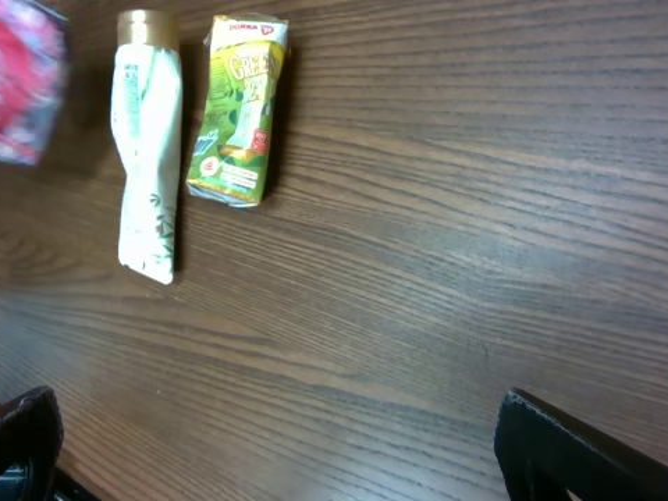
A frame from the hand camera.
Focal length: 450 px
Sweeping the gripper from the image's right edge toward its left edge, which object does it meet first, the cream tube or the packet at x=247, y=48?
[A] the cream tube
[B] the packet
B
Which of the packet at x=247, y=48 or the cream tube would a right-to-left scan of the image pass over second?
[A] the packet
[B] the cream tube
B
